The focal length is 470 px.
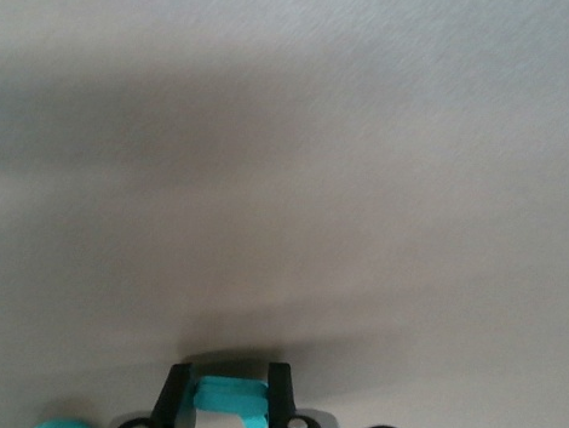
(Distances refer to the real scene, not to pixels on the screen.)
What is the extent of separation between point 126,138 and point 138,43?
1.04 inches

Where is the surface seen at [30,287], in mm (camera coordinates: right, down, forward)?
(-80, 23, 143)

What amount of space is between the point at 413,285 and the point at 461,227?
0.080ft

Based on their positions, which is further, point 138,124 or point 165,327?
point 165,327

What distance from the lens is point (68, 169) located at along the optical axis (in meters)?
0.13

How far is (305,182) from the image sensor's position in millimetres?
142

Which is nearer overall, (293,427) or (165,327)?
(293,427)

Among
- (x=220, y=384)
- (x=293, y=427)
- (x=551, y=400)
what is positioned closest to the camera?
(x=293, y=427)

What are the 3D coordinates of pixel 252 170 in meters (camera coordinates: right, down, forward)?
(-0.010, -0.013, 0.139)

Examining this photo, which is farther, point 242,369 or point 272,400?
point 242,369

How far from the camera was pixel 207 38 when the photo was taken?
0.12m

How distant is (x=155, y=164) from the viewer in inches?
5.31

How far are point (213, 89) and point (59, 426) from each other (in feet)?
0.42

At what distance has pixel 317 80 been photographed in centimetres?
13.2

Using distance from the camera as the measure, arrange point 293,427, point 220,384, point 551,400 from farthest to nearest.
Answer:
point 551,400, point 220,384, point 293,427

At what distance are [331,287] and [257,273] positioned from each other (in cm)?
2.5

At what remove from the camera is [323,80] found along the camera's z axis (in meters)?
0.13

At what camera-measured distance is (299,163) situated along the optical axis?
0.14m

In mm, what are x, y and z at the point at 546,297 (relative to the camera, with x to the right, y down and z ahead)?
(90, 29, 165)

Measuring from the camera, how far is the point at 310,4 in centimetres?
12.5

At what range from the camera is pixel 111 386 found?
159mm

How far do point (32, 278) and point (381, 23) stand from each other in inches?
5.06

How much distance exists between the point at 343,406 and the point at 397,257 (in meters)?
0.06
